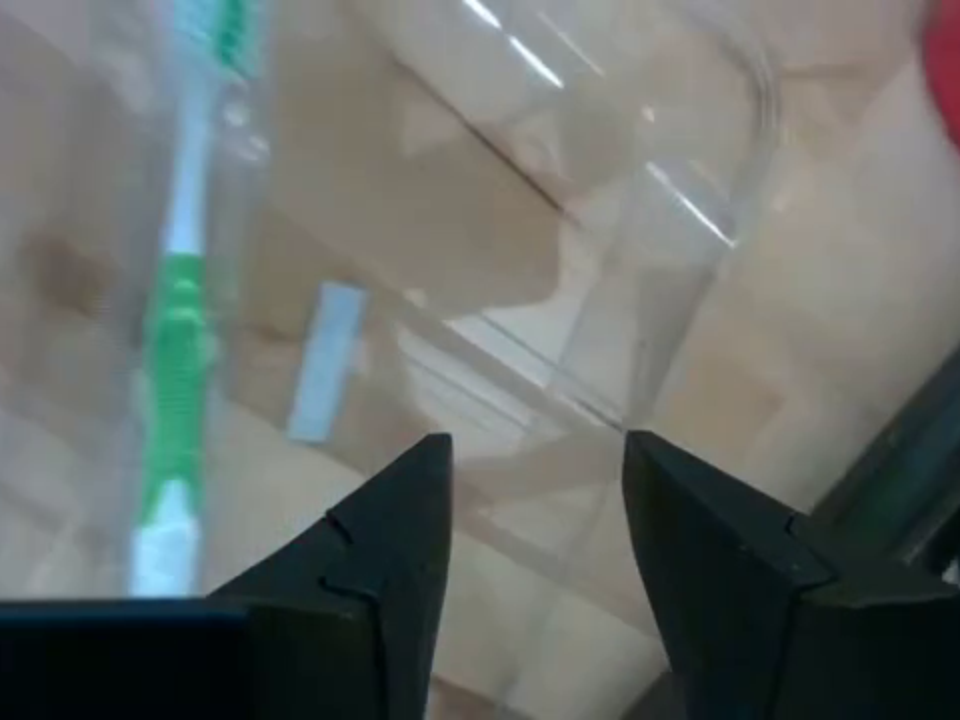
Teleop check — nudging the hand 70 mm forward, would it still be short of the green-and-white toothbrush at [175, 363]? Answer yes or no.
No

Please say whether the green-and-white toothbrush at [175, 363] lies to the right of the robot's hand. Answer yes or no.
No

